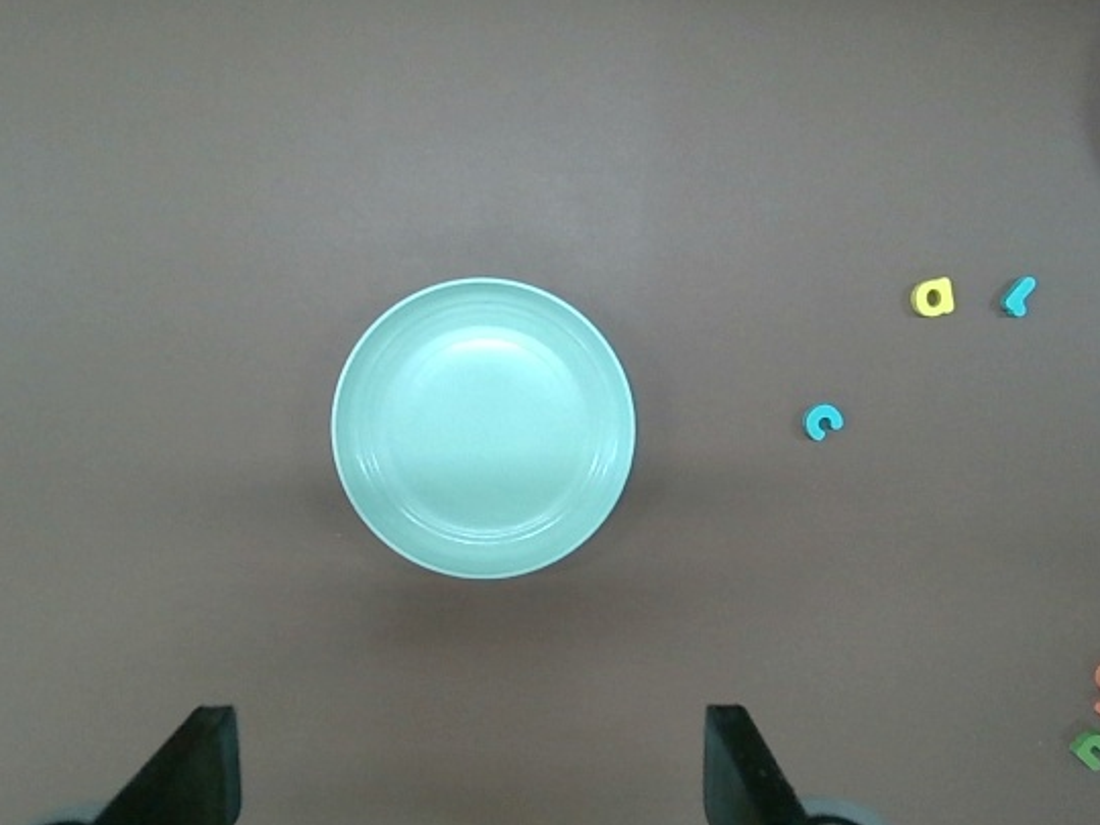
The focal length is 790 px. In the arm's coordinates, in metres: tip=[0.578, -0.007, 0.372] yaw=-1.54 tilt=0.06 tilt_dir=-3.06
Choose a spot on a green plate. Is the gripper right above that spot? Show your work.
Green plate: pixel (483, 428)
Where the gripper would land: (507, 433)
Offset right in the picture ≈ -0.015 m
Offset up in the picture ≈ 0.003 m
Picture right, in the arm's axes = (cos(yaw), sin(yaw)) = (cos(-1.54), sin(-1.54)) = (0.031, -1.000)
Picture up, in the arm's axes = (-sin(yaw), cos(yaw)) = (1.000, 0.031)
Move = offset right × picture right + offset up × picture up = -0.015 × (0.031, -1.000) + 0.003 × (1.000, 0.031) = (0.003, 0.015) m
Target = tip + move = (0.578, -0.007) + (0.003, 0.015) = (0.581, 0.008) m
Distance to move = √(0.003² + 0.015²) = 0.015 m
Lined up (within 0.02 m)? 0.015 < 0.02, so yes
